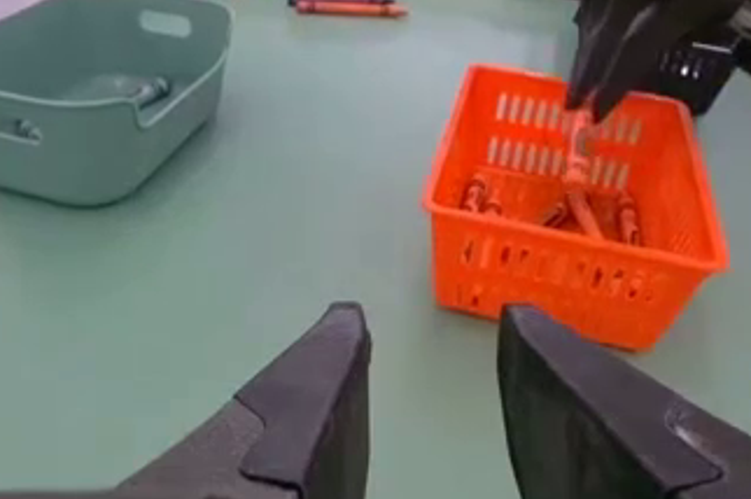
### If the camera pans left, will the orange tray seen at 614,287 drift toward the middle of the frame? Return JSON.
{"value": "no"}

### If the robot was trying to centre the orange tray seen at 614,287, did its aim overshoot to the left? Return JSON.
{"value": "yes"}

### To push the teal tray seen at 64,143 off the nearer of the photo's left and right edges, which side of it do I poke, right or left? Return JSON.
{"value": "right"}

